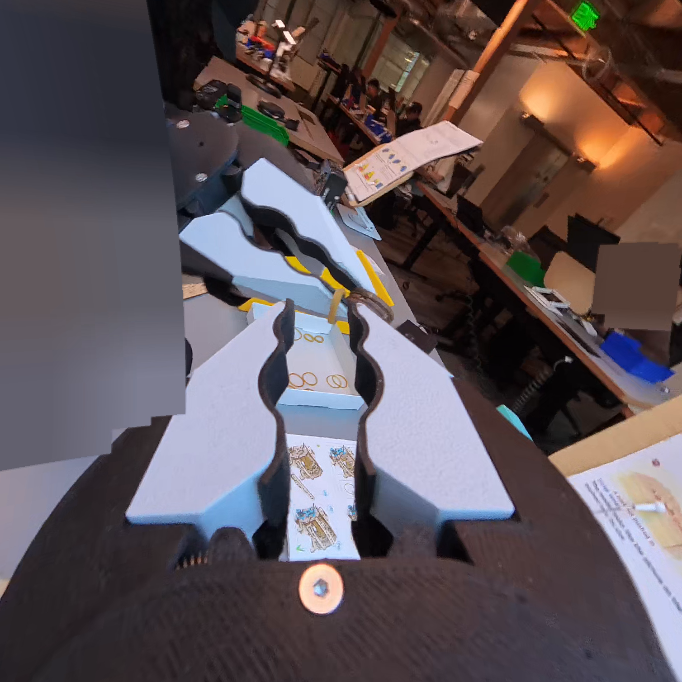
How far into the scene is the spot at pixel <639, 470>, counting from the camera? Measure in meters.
About 0.398 meters.

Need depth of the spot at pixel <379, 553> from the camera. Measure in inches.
It's about 16.5 inches away.

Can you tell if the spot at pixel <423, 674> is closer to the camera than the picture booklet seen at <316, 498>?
Yep

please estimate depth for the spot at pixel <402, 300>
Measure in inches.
It's roughly 41.8 inches from the lens.

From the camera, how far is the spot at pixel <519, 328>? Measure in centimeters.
Maybe 271.5 centimeters.

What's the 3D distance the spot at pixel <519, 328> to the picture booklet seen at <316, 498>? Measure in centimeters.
Just about 265.3 centimeters.

